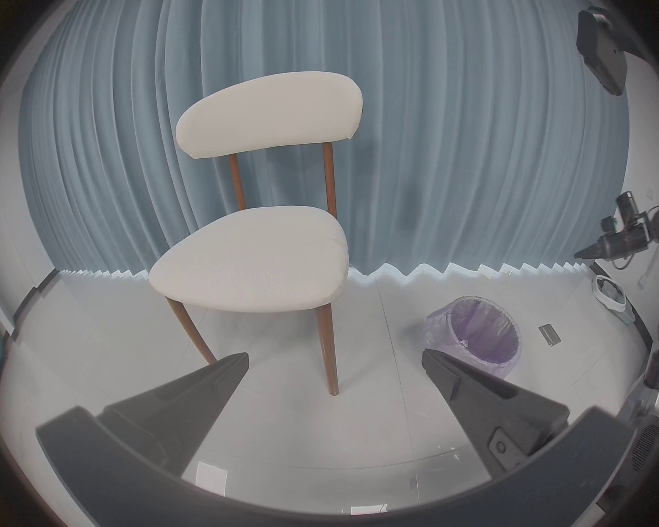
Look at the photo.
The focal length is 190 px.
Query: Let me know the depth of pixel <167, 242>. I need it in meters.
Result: ~0.75m
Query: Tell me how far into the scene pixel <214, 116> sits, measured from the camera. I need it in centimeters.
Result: ~34cm
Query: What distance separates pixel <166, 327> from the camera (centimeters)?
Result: ~63cm
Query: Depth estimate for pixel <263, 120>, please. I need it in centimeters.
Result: ~37cm
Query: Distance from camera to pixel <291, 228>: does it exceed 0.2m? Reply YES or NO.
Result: YES
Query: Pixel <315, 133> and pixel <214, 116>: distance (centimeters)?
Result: ~26cm
